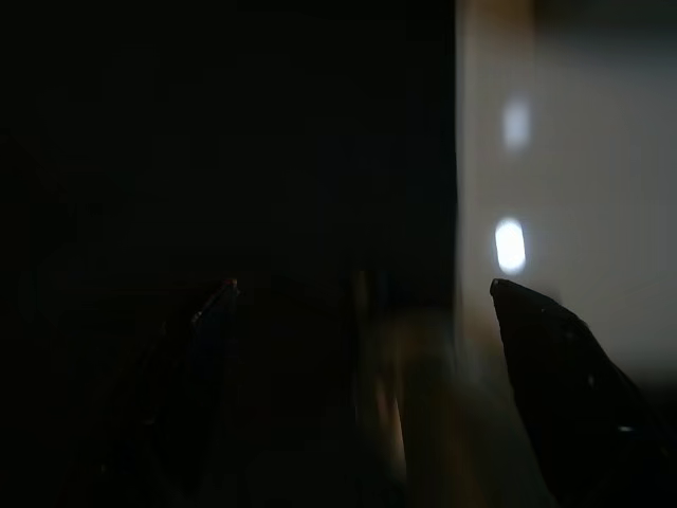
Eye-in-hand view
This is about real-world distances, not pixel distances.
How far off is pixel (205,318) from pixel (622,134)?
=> 944 millimeters
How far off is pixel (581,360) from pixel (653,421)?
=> 14 millimeters
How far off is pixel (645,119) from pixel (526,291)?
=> 936 millimeters
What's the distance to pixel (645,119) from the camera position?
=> 818 millimeters
